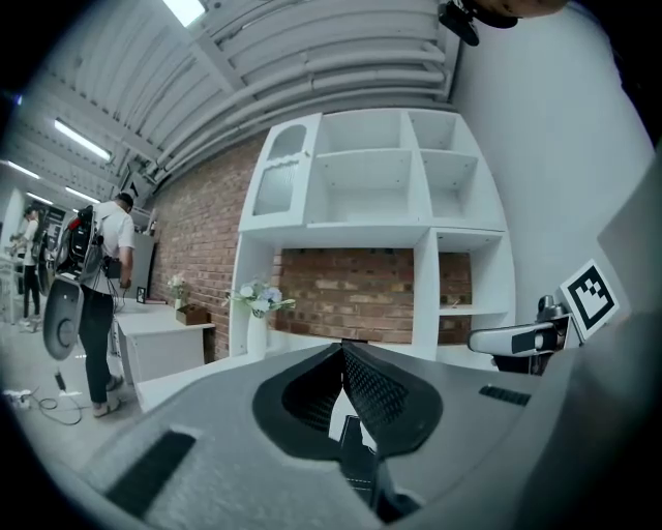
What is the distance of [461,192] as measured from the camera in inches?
22.59

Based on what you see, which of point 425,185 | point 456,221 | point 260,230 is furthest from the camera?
point 260,230

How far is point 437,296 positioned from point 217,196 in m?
1.660

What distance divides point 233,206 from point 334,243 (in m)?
0.938

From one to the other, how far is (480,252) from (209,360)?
5.570 feet

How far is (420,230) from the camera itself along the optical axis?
449 millimetres

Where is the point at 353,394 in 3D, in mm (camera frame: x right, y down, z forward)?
(12, 85, 85)

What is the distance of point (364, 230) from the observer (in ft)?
1.624

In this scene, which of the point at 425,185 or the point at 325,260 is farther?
the point at 325,260

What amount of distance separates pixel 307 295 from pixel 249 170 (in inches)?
44.41

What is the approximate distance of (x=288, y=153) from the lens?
576 mm

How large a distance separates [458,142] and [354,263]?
0.792 metres

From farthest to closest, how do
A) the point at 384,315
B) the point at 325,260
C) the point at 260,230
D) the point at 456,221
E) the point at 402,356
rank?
the point at 325,260 > the point at 384,315 > the point at 260,230 > the point at 456,221 > the point at 402,356

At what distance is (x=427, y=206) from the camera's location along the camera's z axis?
0.425 meters

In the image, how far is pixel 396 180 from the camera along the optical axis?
64.1cm

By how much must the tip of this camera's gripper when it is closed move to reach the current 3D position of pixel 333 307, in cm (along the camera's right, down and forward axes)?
(-1.5, 15.2, 62.0)

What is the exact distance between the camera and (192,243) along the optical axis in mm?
1103

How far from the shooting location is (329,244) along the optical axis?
2.226 feet

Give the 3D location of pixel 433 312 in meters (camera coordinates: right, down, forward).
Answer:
(0.271, 0.129, 0.378)

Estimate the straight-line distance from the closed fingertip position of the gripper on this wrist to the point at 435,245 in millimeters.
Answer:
425

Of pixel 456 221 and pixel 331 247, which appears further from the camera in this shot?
pixel 331 247

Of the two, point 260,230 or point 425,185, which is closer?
point 425,185

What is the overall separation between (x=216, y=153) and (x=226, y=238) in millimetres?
1300

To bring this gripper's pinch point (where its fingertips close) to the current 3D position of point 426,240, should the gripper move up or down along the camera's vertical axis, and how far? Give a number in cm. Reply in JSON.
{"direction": "up", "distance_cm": 13.1}

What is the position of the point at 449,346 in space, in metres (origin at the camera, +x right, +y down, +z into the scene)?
(0.474, 0.337, 0.520)

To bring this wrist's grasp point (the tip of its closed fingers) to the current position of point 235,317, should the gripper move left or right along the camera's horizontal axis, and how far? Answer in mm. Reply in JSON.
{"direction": "left", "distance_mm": 391}

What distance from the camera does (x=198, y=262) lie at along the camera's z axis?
104.0 centimetres
